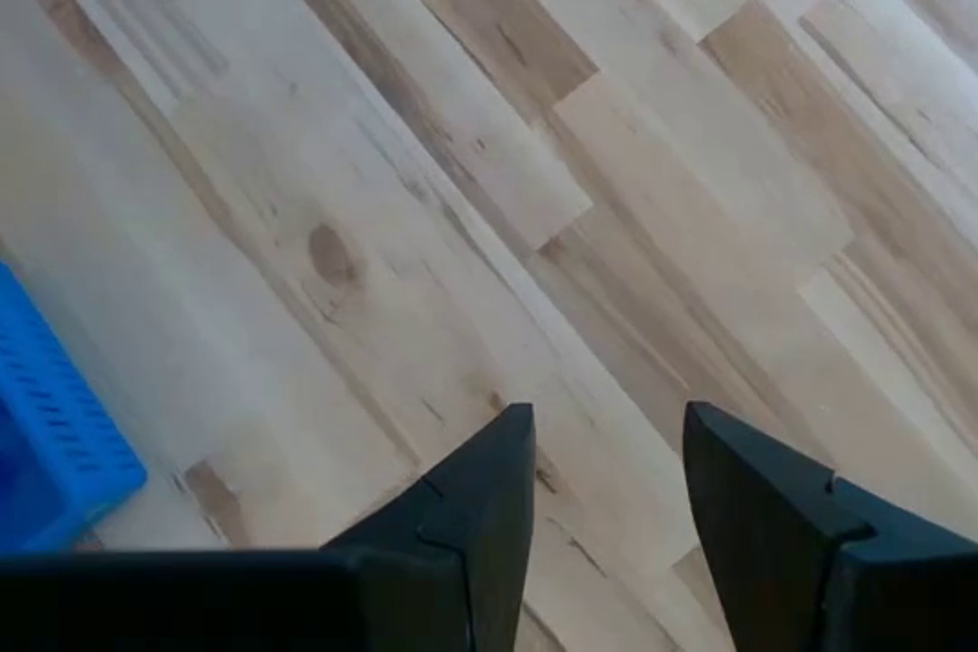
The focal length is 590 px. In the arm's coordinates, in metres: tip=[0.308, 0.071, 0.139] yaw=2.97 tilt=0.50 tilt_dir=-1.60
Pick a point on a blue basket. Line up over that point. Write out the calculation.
Blue basket: at (57, 469)
Where the gripper would land: (611, 414)
Offset right in the image ~ -0.196 m
Offset up in the image ~ -0.019 m
Image right, in the arm's axes = (cos(yaw), sin(yaw)) = (cos(2.97), sin(2.97)) = (-0.985, 0.171)
Image up, in the arm's axes = (-sin(yaw), cos(yaw)) = (-0.171, -0.985)
Move = offset right * image right + offset up * image up = -0.196 * (-0.985, 0.171) + (-0.019) * (-0.171, -0.985) = (0.196, -0.015) m
Target = tip + move = (0.308, 0.071) + (0.196, -0.015) = (0.504, 0.056) m
Distance to move = sqrt(0.196**2 + (-0.015)**2) = 0.197 m
Lined up to begin with (within 0.02 m)? 0.197 >= 0.02, so no
